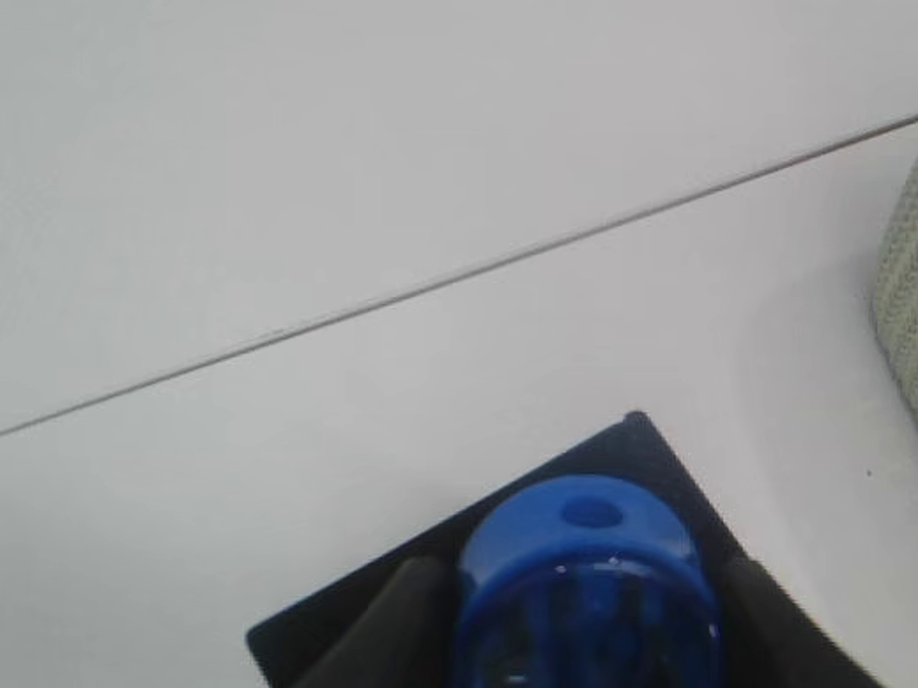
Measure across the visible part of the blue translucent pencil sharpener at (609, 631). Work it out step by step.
Physical size: about 2.9 cm
Edge pixels: (459, 624), (719, 637)
Size in the image = sqrt((719 - 459)^2 + (637 - 624)^2) = 260 px
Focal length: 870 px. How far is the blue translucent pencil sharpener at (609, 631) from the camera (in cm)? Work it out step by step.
Depth = focal length * physical size / size in the image = 870 * 2.9 / 260 = 9.7 cm
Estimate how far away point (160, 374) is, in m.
0.24
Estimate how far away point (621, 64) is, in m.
0.31
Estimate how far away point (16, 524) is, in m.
0.22
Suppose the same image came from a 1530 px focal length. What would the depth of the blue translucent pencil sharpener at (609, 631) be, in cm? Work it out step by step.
Depth = focal length * physical size / size in the image = 1530 * 2.9 / 260 = 17.1 cm
